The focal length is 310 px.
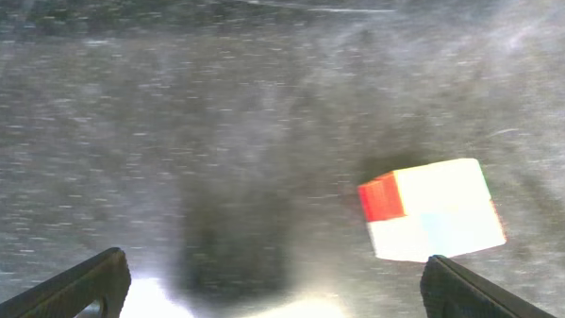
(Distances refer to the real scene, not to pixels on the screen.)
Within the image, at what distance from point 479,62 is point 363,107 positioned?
0.371 feet

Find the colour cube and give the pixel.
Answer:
(432,209)

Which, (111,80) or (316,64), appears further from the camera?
(316,64)

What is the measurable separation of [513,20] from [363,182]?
0.680 ft

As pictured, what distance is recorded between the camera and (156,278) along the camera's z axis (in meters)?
0.19

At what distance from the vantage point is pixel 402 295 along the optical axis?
0.21 meters

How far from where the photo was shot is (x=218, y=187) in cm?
20.4

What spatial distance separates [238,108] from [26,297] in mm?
171

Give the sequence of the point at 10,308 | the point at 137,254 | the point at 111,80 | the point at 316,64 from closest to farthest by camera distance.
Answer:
1. the point at 10,308
2. the point at 137,254
3. the point at 111,80
4. the point at 316,64

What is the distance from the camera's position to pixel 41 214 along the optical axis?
0.18 meters

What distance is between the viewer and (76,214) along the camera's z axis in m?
0.19

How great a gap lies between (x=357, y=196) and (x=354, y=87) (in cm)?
8.4

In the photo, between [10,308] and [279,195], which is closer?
[10,308]

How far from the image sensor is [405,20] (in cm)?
25.7

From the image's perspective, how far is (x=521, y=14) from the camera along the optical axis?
27.6 cm

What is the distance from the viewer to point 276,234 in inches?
8.02

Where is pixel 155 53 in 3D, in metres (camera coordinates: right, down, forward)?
(-0.091, -0.076, 0.219)

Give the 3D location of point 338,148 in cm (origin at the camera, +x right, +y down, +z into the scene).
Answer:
(4.0, -0.7, 22.6)
